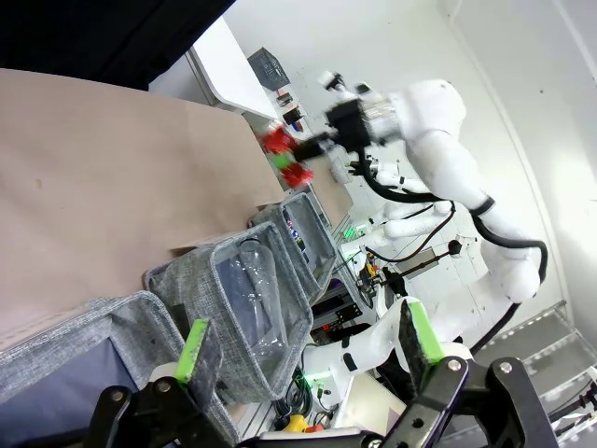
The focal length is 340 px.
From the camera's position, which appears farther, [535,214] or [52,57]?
[535,214]

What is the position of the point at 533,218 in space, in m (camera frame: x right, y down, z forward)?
(2.312, -0.110, 2.794)

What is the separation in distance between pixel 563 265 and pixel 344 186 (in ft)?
7.660

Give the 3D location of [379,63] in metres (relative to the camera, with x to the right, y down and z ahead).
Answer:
(0.773, -1.606, 2.949)

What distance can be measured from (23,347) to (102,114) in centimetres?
41.7

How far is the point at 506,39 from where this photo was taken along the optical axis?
78.19 inches

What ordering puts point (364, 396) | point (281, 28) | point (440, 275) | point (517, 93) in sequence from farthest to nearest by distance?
1. point (440, 275)
2. point (281, 28)
3. point (517, 93)
4. point (364, 396)

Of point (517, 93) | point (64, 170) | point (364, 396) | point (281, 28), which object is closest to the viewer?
point (64, 170)

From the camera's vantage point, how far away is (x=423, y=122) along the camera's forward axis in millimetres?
541

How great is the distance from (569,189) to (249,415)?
9.108 ft

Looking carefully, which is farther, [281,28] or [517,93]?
[281,28]

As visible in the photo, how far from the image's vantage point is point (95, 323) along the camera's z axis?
305mm

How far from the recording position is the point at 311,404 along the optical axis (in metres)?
0.855

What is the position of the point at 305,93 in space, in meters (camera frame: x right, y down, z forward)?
(0.062, -1.361, 3.206)

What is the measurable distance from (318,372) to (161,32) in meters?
0.931

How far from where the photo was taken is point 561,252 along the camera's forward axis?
8.453 ft

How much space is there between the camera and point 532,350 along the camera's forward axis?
2649mm

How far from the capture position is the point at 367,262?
223.5 centimetres

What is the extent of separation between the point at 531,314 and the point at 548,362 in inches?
25.53

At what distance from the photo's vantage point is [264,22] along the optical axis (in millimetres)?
2691

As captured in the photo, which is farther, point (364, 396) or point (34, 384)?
point (364, 396)

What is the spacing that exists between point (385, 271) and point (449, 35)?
2353 mm

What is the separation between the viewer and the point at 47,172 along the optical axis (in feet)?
1.091
